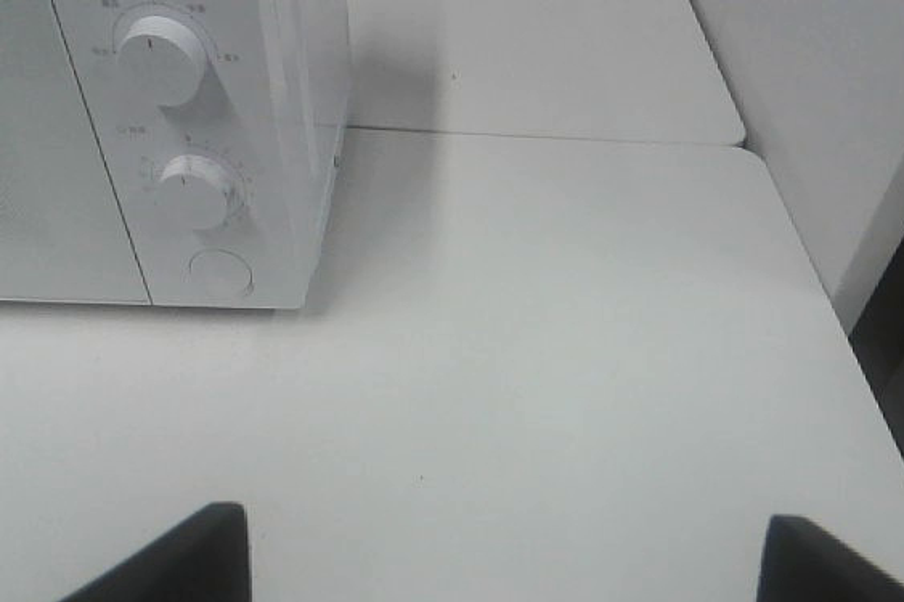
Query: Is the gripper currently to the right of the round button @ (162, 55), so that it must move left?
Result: Yes
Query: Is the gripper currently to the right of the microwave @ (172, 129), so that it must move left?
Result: Yes
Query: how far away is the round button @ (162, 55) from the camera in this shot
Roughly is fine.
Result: The depth of the round button @ (162, 55) is 37 centimeters.
